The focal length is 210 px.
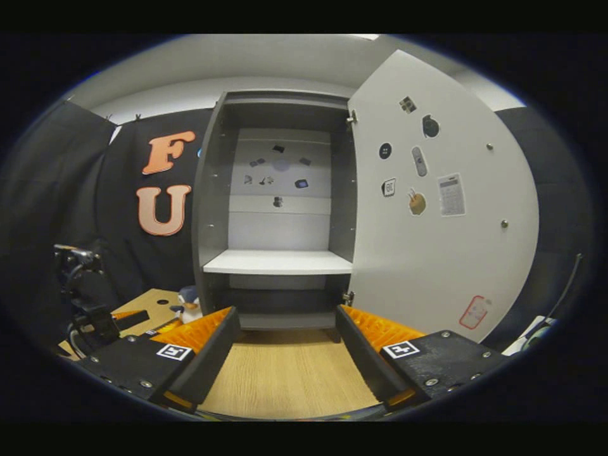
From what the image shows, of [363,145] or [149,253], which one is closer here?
[363,145]

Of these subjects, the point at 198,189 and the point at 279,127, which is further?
the point at 279,127

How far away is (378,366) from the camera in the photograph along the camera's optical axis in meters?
0.062

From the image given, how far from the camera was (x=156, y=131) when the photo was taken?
2.857ft

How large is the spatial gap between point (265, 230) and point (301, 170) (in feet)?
1.077

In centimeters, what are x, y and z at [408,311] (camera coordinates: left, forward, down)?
(-17.4, 27.2, 15.1)

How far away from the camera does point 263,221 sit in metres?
0.805

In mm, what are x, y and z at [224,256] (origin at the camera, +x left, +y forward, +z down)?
(263, 626, 106)

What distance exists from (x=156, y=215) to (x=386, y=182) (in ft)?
3.666

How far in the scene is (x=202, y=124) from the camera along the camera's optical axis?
93.7cm

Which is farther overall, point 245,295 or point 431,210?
point 245,295

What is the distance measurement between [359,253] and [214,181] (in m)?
0.462

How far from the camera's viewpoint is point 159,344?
0.195 feet

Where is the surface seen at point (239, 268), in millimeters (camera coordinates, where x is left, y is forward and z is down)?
(167, 498, 120)

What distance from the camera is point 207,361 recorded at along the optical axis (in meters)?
0.067

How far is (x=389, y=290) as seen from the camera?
0.340 meters

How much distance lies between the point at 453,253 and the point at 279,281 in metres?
0.754

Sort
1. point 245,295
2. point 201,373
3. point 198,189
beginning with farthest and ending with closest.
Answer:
point 245,295 > point 198,189 > point 201,373

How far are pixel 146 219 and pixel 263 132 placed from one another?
84.1cm

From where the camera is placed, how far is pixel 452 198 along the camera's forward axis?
0.198 meters

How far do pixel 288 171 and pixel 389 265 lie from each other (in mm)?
625

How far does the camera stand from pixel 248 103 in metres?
0.539

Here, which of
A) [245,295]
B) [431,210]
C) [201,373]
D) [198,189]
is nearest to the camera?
[201,373]
